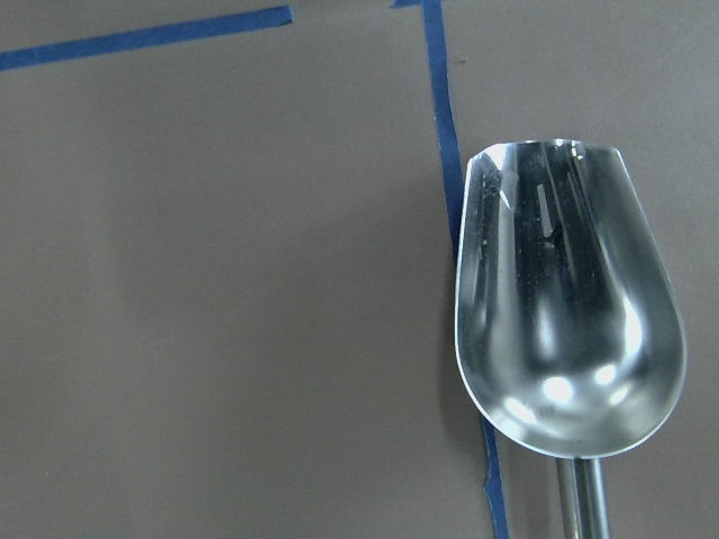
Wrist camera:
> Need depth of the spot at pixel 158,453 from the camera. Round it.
The spot at pixel 158,453 sits about 28 cm away.
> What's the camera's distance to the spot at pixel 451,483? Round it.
27 cm, roughly.
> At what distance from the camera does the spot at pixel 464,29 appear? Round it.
Roughly 27 cm from the viewpoint.
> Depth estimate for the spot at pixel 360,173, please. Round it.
I'd estimate 27 cm.
